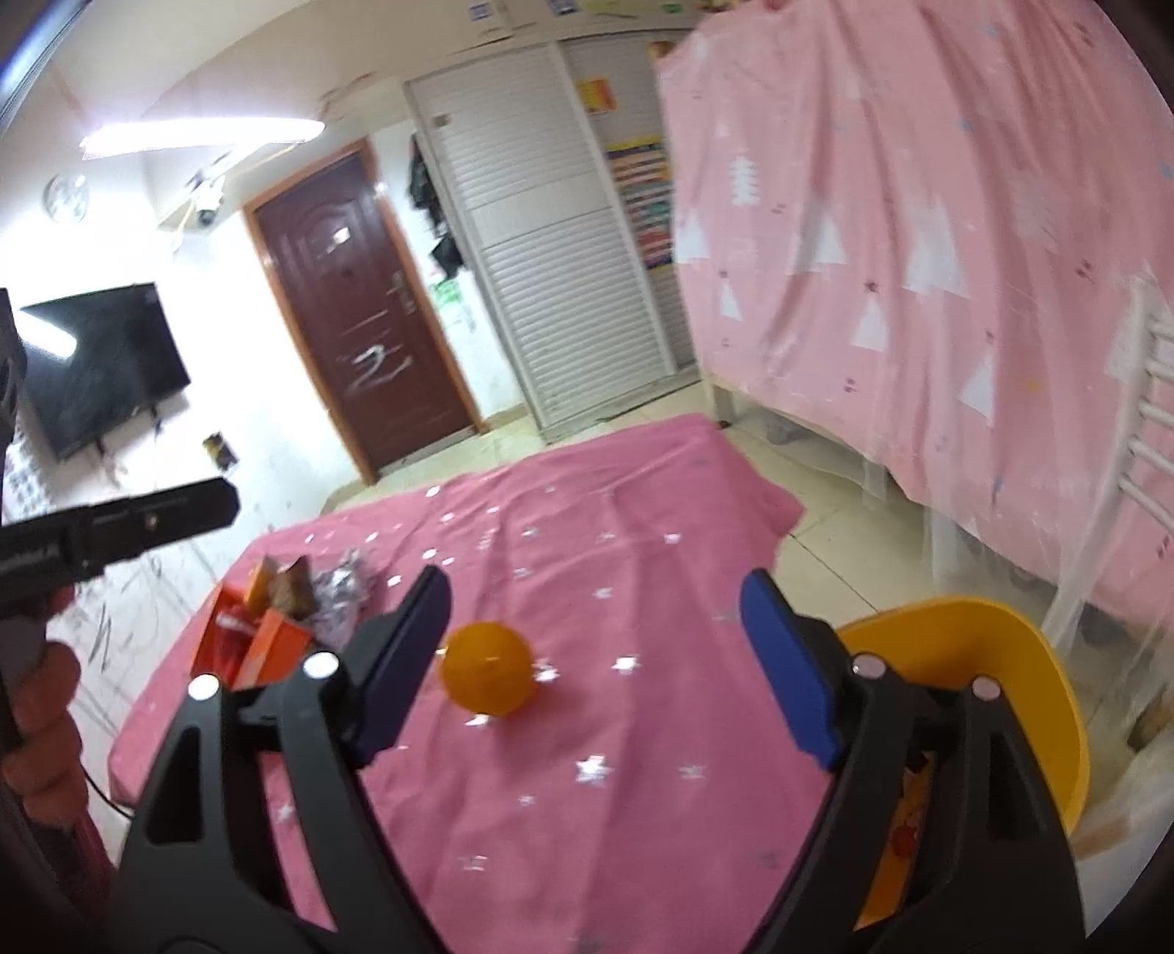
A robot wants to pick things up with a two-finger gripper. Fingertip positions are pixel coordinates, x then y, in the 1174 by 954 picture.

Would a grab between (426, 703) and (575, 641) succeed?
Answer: Yes

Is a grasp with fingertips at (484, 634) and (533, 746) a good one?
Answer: Yes

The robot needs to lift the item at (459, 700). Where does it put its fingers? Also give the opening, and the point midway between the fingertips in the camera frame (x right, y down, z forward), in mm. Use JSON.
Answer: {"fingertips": [[474, 764], [524, 617]], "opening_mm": 82, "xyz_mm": [-42, 98, 180]}

